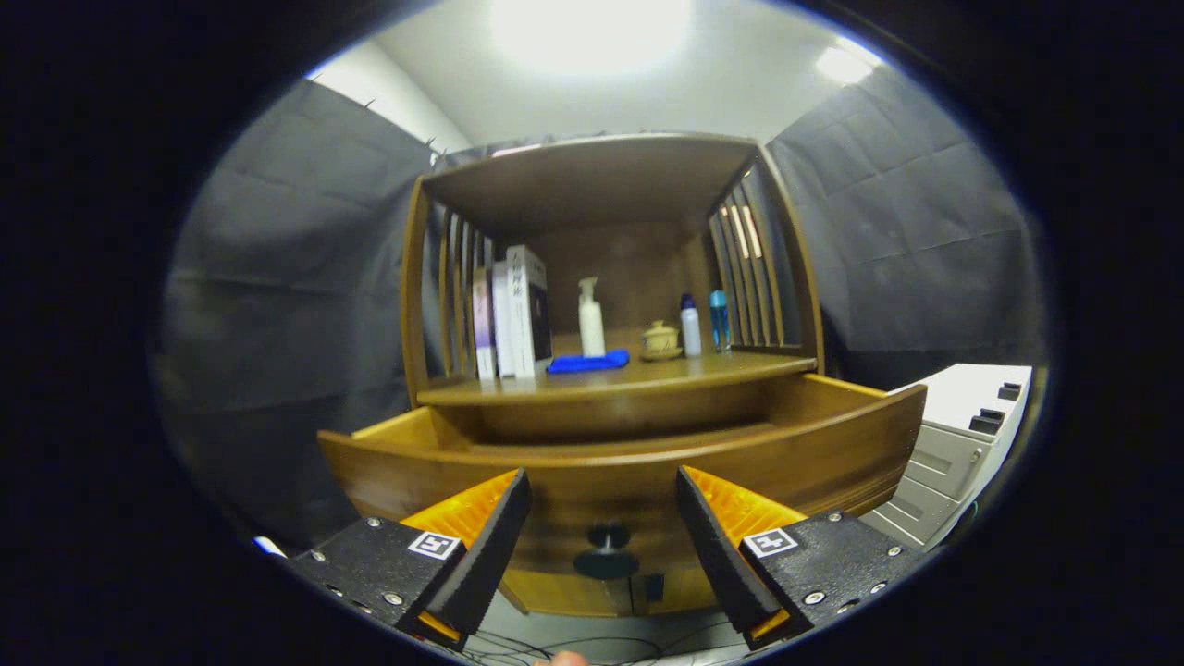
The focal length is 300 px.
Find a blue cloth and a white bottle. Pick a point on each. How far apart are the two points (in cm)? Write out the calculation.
Blue cloth: pixel (588, 362), depth ≈ 53.1 cm
White bottle: pixel (591, 319), depth ≈ 57.6 cm
Difference in the image plane ≈ 9.0 cm
Depth difference = 57.6 - 53.1 = 4.5 cm
Distance = √(difference in the image plane² + depth difference²) = √(9.0² + 4.5²) = 10.1 cm
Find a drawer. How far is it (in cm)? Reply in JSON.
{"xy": [629, 467], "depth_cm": 14.7}
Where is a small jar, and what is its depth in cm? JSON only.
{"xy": [660, 339], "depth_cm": 55.1}
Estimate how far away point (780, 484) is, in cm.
14.2
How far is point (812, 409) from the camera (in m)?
0.287
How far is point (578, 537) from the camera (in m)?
0.152
